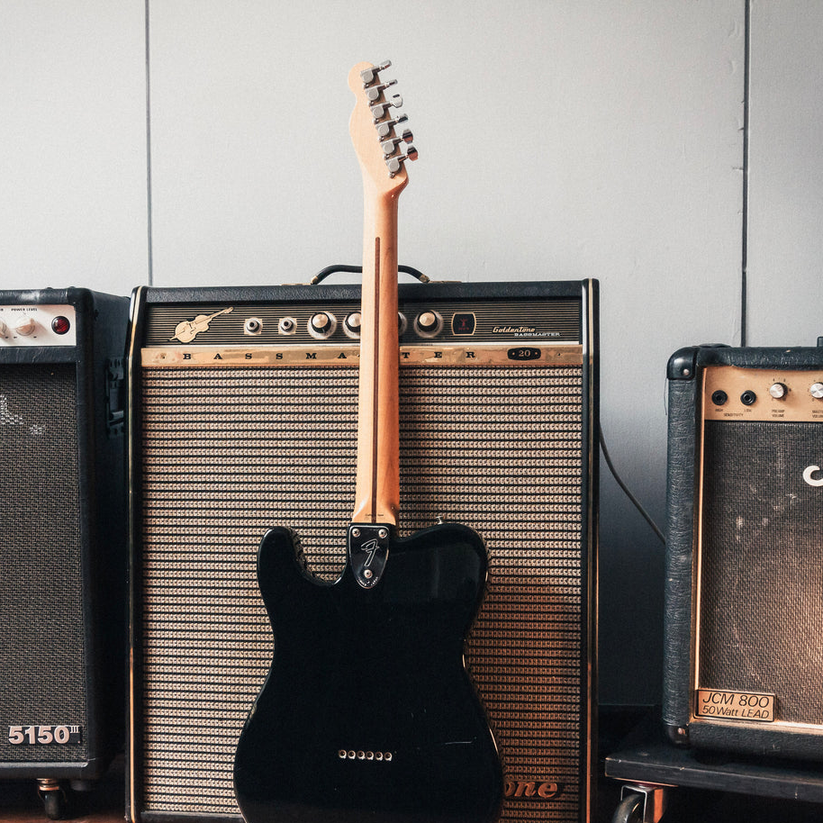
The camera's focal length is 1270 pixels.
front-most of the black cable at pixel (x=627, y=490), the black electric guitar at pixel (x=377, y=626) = the black electric guitar
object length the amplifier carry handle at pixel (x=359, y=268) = 15 centimetres
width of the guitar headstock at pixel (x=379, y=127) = 7 centimetres
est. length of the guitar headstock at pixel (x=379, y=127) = 16 centimetres
